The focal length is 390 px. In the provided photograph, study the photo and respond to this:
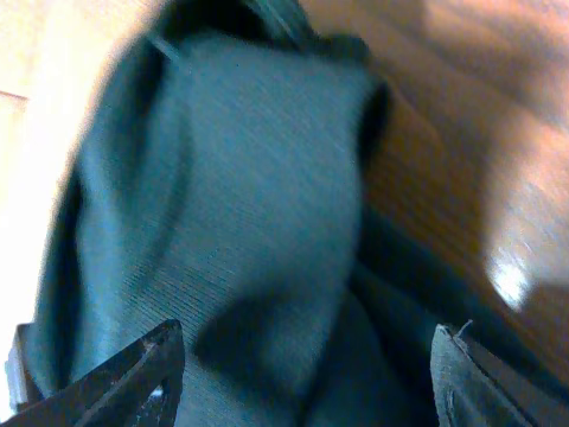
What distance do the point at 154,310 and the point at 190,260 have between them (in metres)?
0.017

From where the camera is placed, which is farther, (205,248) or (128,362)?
(205,248)

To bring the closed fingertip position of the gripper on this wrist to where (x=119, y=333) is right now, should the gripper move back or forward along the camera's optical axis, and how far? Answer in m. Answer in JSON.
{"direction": "forward", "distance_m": 0.018}

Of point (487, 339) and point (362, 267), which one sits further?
point (362, 267)

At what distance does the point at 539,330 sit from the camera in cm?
9.9

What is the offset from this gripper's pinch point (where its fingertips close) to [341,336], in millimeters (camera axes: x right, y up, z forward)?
(11, -1, 16)

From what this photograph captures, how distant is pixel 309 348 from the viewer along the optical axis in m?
0.100

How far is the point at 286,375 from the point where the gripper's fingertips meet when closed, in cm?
1.1

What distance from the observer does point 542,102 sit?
0.103 meters

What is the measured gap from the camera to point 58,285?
0.157 meters

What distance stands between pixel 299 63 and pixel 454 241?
0.072 metres

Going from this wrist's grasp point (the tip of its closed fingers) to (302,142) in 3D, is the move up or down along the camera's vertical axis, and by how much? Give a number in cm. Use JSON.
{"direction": "up", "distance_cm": 5.4}

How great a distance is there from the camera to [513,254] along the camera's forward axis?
0.105 meters

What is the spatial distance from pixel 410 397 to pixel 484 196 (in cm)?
6.5

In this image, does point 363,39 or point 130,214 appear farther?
point 363,39

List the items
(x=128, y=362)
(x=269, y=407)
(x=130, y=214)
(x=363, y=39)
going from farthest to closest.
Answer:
(x=363, y=39) → (x=130, y=214) → (x=269, y=407) → (x=128, y=362)

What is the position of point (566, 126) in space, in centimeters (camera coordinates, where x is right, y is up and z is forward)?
(7.6, 2.4, 9.9)

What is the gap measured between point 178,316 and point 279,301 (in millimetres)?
28

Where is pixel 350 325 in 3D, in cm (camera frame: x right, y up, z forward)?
(2.0, -3.3, 11.3)

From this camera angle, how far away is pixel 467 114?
118 millimetres

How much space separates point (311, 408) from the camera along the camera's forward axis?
101mm

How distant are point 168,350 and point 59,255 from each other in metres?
0.095

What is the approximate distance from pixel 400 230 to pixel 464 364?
62 millimetres

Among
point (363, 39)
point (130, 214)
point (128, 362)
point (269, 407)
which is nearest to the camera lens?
point (128, 362)

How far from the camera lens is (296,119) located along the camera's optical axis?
0.348 ft

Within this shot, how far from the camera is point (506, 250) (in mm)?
107

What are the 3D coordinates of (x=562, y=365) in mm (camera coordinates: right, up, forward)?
(72, -39, 94)
